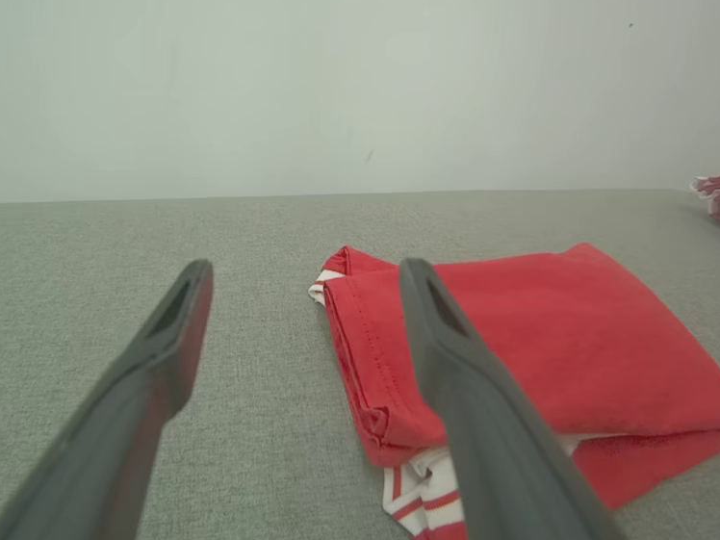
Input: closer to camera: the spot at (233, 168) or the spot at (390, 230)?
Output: the spot at (390, 230)
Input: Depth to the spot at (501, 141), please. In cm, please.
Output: approx. 74.5 cm
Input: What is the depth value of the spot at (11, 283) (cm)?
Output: approx. 31.0 cm
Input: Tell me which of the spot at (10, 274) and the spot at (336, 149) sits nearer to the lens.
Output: the spot at (10, 274)
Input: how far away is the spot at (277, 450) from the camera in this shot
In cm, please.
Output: approx. 23.0 cm
